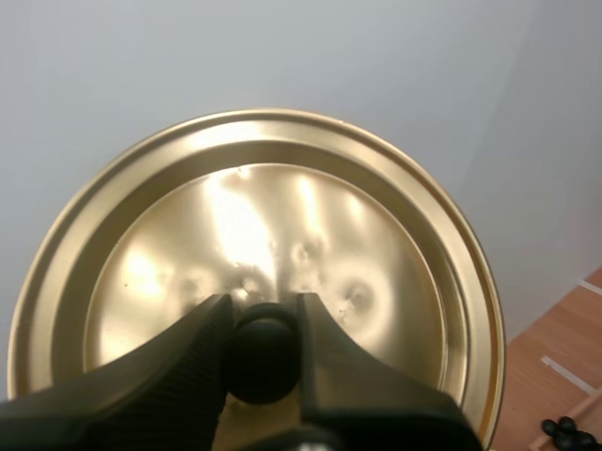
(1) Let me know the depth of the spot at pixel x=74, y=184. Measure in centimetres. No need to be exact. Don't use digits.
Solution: thirty-six centimetres
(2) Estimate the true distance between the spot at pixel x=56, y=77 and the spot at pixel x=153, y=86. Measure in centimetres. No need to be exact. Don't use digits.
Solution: eight centimetres
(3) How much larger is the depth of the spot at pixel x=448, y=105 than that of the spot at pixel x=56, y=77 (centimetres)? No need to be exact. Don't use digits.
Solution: fourteen centimetres
